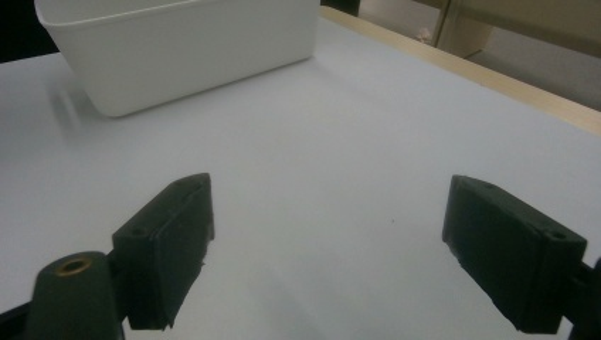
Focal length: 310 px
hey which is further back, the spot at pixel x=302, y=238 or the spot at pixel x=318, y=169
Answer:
The spot at pixel x=318, y=169.
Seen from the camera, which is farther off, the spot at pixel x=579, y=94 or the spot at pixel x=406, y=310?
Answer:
The spot at pixel x=579, y=94.
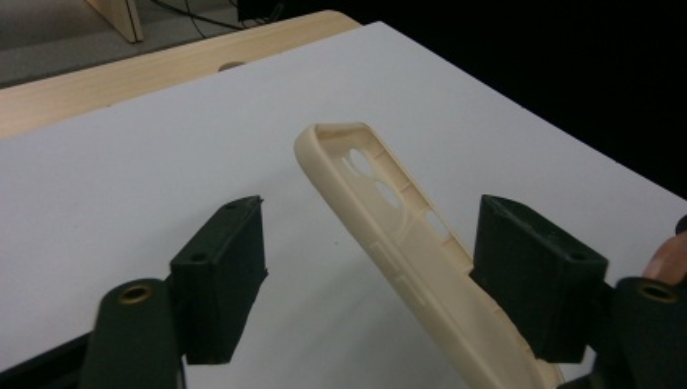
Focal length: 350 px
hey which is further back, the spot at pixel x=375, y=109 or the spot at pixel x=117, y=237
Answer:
The spot at pixel x=375, y=109.
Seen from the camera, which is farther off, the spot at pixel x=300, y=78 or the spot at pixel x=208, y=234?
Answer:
The spot at pixel x=300, y=78.
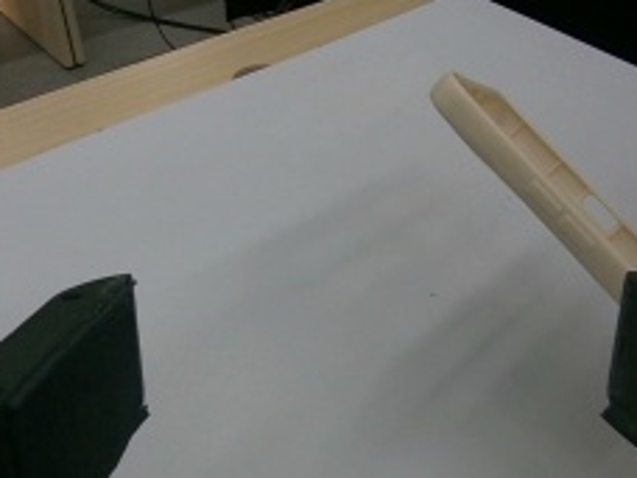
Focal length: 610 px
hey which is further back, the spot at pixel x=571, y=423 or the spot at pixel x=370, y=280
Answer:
The spot at pixel x=370, y=280.
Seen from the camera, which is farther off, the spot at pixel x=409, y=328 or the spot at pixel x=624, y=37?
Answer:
The spot at pixel x=624, y=37.
